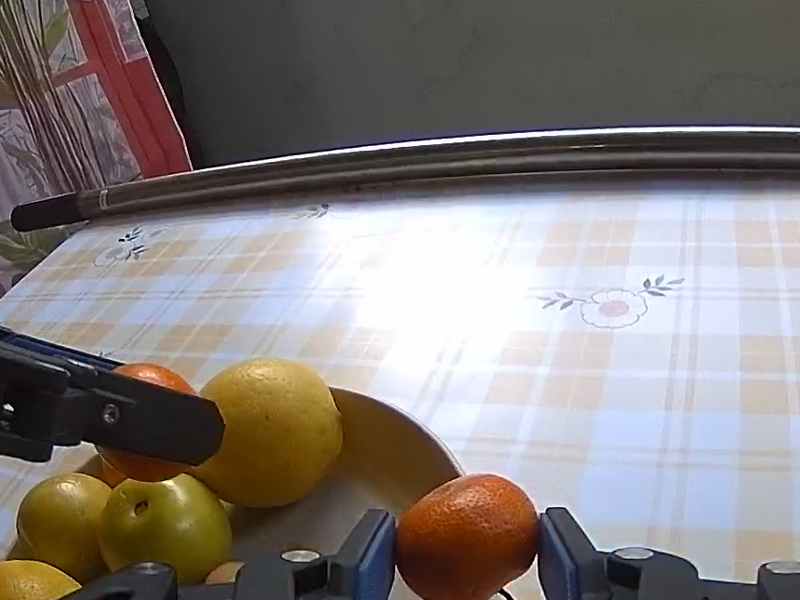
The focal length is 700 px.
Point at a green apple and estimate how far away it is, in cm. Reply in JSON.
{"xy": [174, 522], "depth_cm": 20.5}
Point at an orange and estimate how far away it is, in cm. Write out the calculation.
Pixel: (468, 539)
Edges: (407, 583), (527, 495)
Size in pixels = sqrt((527 - 407)**2 + (583 - 495)**2) = 149 px
Real size ~ 3.0 cm
Depth = focal length * real size / size in pixels = 700 * 3.0 / 149 = 14.1 cm
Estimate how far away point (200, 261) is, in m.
0.449
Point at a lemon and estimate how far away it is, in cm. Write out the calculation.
Pixel: (282, 421)
Edges: (261, 507), (278, 359)
Size in pixels = sqrt((278 - 261)**2 + (507 - 359)**2) = 149 px
Real size ~ 5.2 cm
Depth = focal length * real size / size in pixels = 700 * 5.2 / 149 = 24.4 cm
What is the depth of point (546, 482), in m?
0.243
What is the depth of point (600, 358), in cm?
28.7
